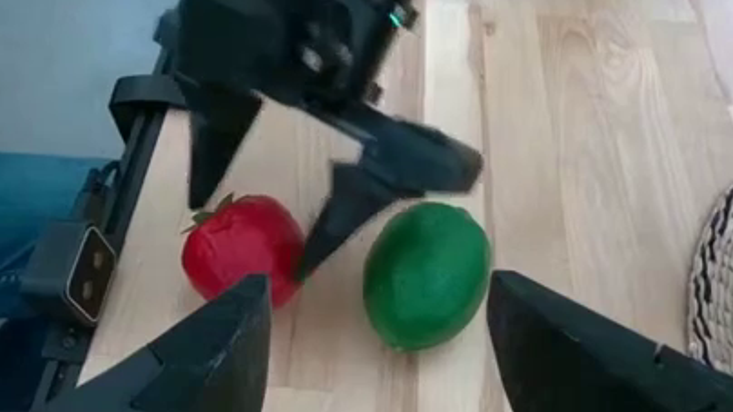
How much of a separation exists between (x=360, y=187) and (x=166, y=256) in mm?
149

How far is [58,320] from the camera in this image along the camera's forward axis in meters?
0.304

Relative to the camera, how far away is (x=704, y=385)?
0.066m

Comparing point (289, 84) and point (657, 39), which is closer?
point (289, 84)

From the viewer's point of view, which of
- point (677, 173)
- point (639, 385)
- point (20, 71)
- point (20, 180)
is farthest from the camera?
point (20, 71)

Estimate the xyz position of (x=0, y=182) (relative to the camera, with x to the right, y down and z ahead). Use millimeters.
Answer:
(-309, -20, 471)

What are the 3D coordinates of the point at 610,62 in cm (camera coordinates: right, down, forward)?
(19.3, -11.4, 47.8)

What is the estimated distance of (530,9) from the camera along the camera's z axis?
1.646ft

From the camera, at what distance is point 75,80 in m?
1.440

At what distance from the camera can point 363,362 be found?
329mm

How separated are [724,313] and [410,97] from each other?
0.242 meters

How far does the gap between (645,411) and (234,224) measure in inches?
10.02

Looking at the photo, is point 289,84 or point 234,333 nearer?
point 234,333

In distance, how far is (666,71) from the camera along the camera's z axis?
47.9 centimetres

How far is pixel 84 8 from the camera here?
157.7 cm

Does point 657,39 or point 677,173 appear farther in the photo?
point 657,39

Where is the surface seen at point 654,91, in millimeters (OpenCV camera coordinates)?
(220, -88, 466)

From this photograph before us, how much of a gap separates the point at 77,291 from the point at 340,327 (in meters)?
0.144

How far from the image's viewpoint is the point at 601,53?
482mm

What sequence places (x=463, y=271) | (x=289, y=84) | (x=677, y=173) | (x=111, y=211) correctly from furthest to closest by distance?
1. (x=677, y=173)
2. (x=111, y=211)
3. (x=463, y=271)
4. (x=289, y=84)

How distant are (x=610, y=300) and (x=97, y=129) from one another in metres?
1.301

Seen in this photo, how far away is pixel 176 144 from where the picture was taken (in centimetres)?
39.2

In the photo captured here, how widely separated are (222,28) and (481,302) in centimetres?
19.4
